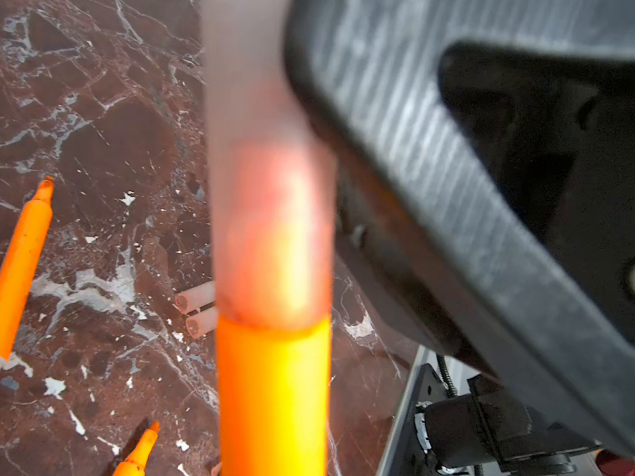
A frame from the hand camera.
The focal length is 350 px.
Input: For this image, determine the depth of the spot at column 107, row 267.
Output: approx. 22.7 centimeters
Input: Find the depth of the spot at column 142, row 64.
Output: approx. 36.6 centimeters
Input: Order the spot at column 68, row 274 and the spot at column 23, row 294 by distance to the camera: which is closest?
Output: the spot at column 23, row 294
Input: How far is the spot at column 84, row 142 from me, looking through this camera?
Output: approx. 26.4 centimeters
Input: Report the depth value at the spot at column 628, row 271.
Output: approx. 5.8 centimeters
